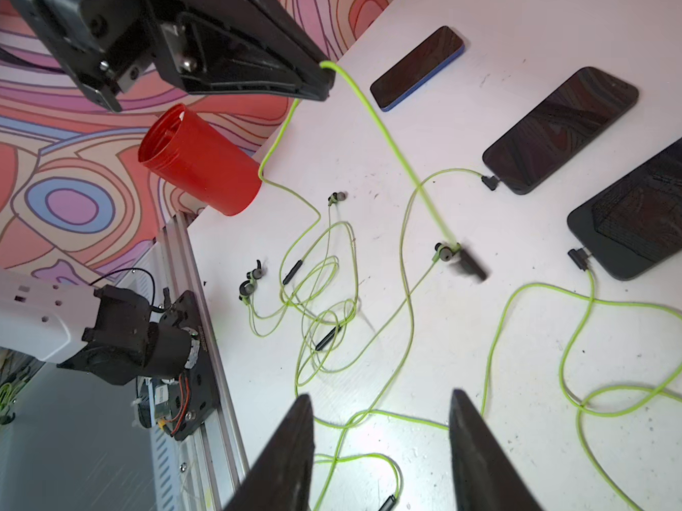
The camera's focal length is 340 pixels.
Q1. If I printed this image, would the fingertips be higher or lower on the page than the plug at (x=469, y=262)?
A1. lower

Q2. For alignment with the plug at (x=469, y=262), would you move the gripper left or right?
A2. right

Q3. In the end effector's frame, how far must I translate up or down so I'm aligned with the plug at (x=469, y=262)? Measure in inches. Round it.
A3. down: 4in

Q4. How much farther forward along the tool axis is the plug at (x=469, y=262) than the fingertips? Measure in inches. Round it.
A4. 9in

